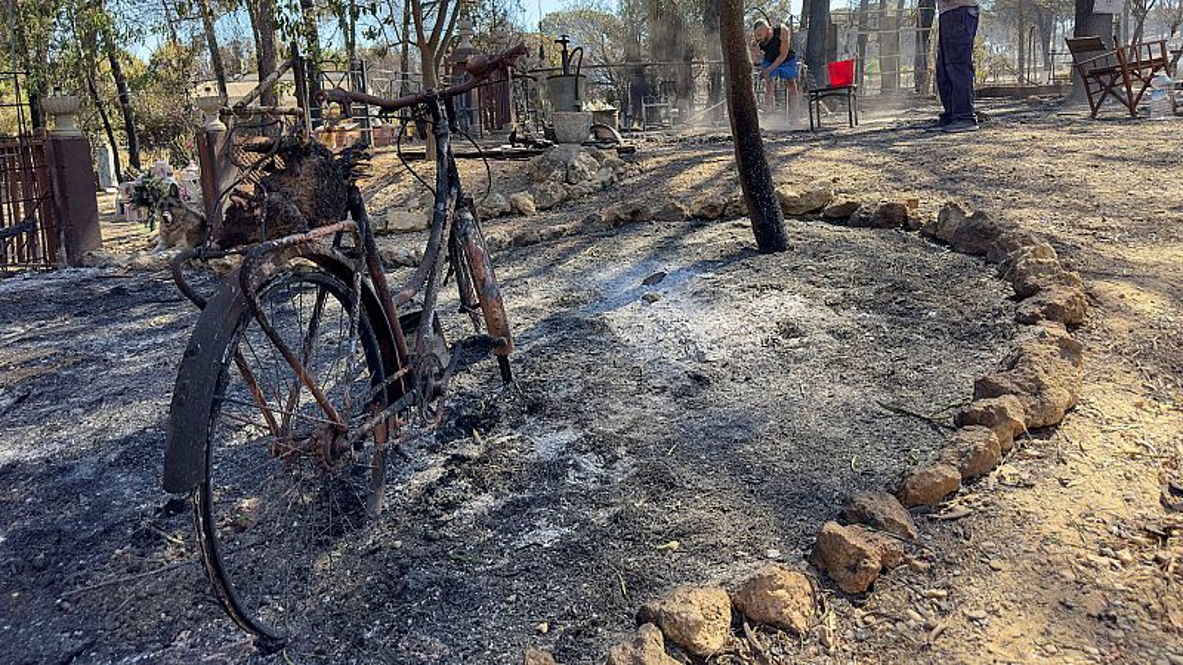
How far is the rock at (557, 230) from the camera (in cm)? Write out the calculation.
Opposite edges: (540, 236), (577, 227)
Actual size ≈ 27.4 cm
Size in pixels = √((577 - 540)² + (236 - 227)²) = 38 px
Focal length ≈ 940 px
Depth = focal length · actual size / size in pixels = 940 · 27.4 / 38 = 677.8 cm
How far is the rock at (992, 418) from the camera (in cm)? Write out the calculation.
Opposite edges: (955, 423), (1026, 423)
Actual size ≈ 22.3 cm
Size in pixels = 1026 - 955 = 71 px
Depth = focal length · actual size / size in pixels = 940 · 22.3 / 71 = 295.2 cm
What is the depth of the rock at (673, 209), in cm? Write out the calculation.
Opposite edges: (653, 213), (689, 213)
Actual size ≈ 26.1 cm
Size in pixels = 689 - 653 = 36 px
Depth = focal length · actual size / size in pixels = 940 · 26.1 / 36 = 681.5 cm
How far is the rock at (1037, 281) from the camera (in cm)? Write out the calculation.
Opposite edges: (1001, 271), (1083, 287)
Actual size ≈ 37.8 cm
Size in pixels = √((1083 - 1001)² + (287 - 271)²) = 84 px
Depth = focal length · actual size / size in pixels = 940 · 37.8 / 84 = 423.0 cm
